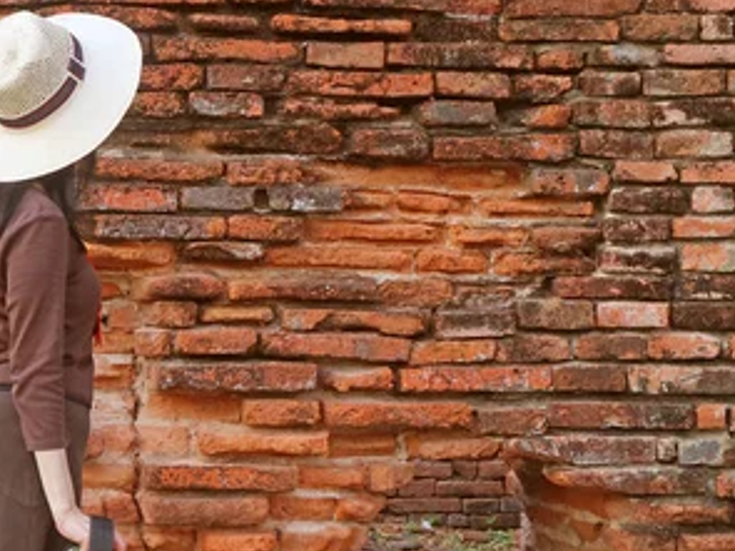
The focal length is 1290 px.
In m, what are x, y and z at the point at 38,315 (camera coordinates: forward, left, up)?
(2.62, 0.67, -0.08)

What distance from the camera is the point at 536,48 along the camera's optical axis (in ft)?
12.7

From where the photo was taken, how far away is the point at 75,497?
2716 millimetres

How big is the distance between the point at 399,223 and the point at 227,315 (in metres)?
0.58

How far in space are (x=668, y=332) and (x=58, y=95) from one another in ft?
6.40

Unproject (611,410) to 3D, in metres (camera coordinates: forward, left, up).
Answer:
(3.77, -0.71, -0.39)

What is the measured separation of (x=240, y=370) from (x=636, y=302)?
1176 millimetres

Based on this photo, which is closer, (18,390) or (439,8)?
(18,390)

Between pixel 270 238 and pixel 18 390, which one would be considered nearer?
pixel 18 390

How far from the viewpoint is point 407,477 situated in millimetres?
3787

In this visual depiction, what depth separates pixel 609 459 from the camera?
376 centimetres

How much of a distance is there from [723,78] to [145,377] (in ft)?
6.33

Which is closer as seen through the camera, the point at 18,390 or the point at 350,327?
the point at 18,390

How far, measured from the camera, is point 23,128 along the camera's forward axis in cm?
276

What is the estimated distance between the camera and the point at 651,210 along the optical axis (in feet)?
12.6

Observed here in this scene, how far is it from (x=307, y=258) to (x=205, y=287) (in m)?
0.31

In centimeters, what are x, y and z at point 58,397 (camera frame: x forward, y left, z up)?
(263, 63, -25)

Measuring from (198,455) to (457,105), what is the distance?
1.28m

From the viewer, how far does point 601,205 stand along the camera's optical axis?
390 centimetres

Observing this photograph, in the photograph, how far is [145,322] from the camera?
3757mm

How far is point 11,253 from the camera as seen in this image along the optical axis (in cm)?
264
